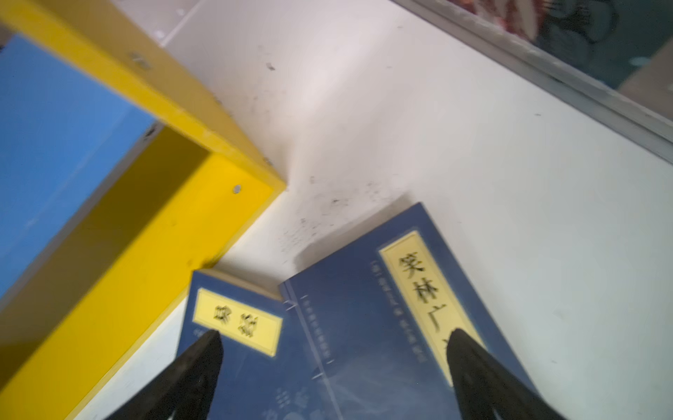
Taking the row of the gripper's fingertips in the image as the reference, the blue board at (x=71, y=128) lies above it.
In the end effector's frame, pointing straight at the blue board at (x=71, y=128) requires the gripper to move up.
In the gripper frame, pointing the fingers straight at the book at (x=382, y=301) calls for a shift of 3.5 centimeters to the right and 4.7 centimeters down.
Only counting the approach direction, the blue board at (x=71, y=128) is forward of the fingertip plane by 7.8 centimeters.
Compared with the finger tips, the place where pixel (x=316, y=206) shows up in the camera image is higher.
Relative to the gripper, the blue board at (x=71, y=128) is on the left.
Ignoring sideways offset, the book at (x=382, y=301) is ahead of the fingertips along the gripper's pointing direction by 6.2 centimeters.
